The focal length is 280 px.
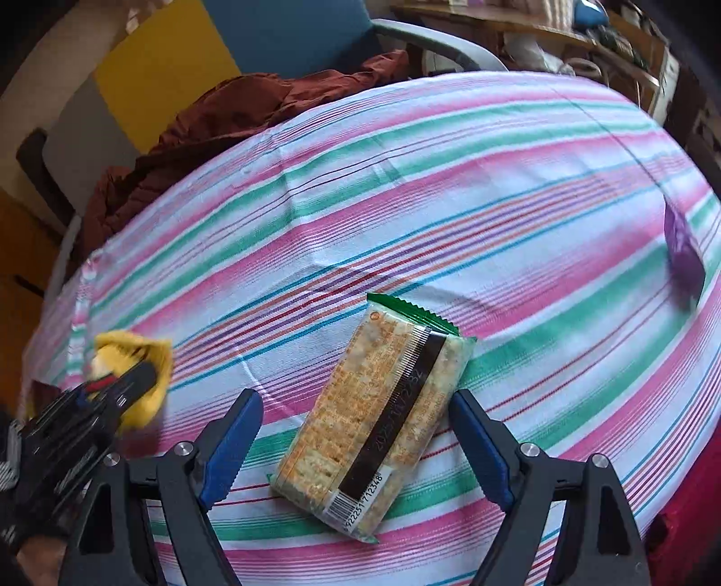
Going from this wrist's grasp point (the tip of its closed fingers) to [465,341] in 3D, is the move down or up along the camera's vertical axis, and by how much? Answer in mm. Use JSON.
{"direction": "up", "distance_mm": 25}

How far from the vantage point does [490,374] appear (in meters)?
0.115

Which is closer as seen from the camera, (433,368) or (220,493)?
(220,493)

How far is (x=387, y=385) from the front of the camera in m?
0.107

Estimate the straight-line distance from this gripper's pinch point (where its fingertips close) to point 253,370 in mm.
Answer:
60

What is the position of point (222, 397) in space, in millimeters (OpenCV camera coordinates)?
(-77, 48, 144)

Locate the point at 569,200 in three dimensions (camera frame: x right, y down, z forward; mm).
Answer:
(145, -77, 132)

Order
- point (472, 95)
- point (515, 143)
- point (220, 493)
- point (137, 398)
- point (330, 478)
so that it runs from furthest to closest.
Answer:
point (472, 95) → point (515, 143) → point (137, 398) → point (330, 478) → point (220, 493)

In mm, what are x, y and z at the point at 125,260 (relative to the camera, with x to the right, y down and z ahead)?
(-256, -60, 228)

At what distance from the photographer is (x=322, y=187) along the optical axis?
0.593 ft

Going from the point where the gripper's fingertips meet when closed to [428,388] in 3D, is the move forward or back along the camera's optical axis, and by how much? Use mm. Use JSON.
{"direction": "back", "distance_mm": 27}

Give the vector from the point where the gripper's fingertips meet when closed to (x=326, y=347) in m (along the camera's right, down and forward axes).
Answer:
(-0.015, -0.019, 0.011)

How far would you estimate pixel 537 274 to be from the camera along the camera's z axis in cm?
12.4

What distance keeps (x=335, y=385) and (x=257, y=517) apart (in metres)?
0.091

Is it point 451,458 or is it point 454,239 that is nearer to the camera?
point 451,458

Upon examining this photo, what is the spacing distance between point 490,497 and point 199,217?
10.66 inches

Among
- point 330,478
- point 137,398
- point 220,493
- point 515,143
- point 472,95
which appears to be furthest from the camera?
point 472,95

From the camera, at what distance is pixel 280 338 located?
149 mm

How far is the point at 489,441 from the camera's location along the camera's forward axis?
0.074m

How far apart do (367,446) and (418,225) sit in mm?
121

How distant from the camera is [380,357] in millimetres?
111

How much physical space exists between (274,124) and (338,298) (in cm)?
24.7

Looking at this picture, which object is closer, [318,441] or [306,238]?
[318,441]

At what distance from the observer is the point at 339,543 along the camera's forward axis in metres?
0.100

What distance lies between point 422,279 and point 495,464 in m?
0.098

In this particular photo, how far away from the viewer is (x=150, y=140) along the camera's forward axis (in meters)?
0.516

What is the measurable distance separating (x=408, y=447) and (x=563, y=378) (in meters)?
0.083
